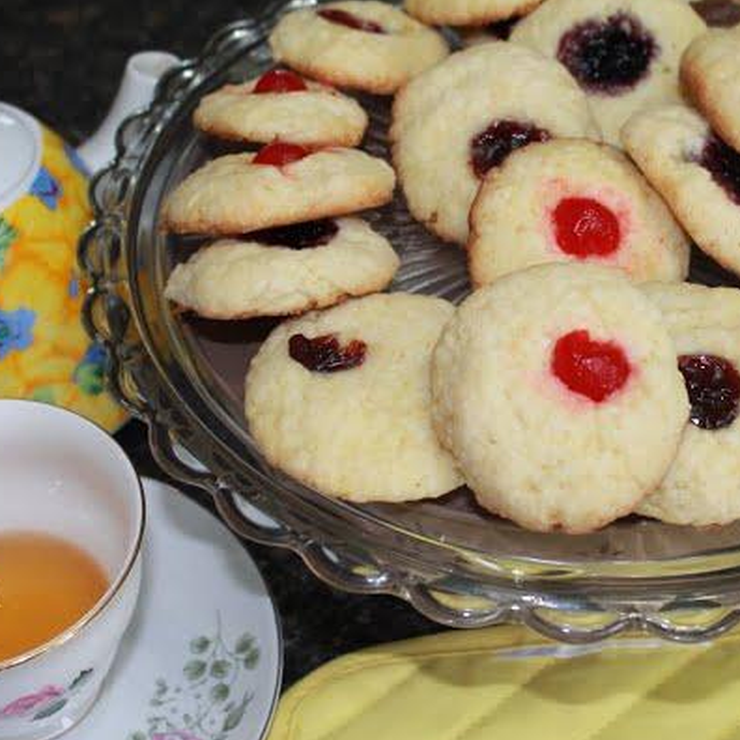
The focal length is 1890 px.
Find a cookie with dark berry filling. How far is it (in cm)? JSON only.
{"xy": [737, 404], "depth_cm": 45.6}
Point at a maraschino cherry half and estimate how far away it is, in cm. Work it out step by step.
Pixel: (589, 365)
Opposite edges: (554, 348), (625, 384)
Size in the image = sqrt((625 - 554)**2 + (384 - 348)**2) = 80 px
Physical size ~ 1.8 cm
Depth = focal length * physical size / size in the image = 1890 * 1.8 / 80 = 42.5 cm
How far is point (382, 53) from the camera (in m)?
0.531
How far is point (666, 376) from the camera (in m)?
0.442
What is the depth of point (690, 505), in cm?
44.7
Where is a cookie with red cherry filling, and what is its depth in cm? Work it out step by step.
Pixel: (559, 397)
Opposite edges: (537, 268), (582, 533)
Size in the image = sqrt((582 - 537)**2 + (533 - 268)**2) = 269 px
Physical size ~ 6.2 cm
Depth = focal length * physical size / size in the image = 1890 * 6.2 / 269 = 43.6 cm
